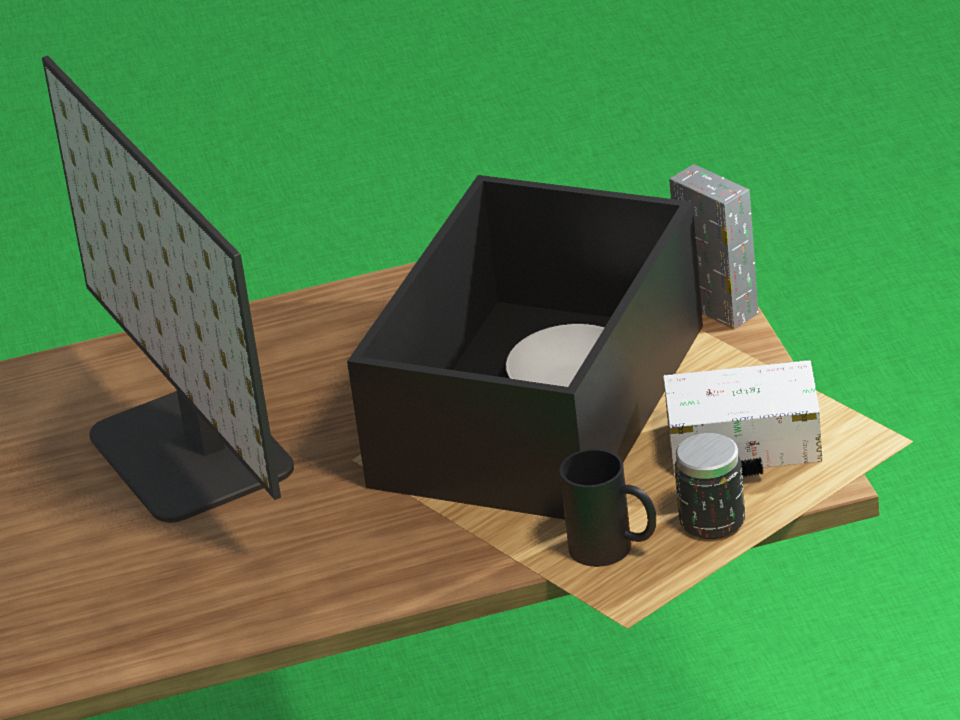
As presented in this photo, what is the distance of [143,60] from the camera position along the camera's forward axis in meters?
6.41

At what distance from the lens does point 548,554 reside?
400.5 cm

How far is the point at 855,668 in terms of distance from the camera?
490.8cm

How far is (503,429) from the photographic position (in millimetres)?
4011

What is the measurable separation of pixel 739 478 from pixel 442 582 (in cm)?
33.1

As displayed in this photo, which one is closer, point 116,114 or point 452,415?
point 452,415

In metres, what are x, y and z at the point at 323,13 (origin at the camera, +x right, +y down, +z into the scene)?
(-0.268, -0.594, 6.478)

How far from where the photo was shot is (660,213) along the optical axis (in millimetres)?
4240

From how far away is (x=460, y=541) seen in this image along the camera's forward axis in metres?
4.04

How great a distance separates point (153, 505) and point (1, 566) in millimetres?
179

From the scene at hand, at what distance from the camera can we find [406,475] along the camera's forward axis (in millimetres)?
4101

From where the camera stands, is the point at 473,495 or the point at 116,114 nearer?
the point at 473,495

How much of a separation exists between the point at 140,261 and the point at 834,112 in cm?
216.0

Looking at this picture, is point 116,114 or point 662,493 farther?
point 116,114

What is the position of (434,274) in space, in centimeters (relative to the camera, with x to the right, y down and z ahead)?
(-5.1, -9.5, 420.9)

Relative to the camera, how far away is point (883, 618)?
4.99 meters

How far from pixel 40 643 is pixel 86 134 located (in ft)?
1.86
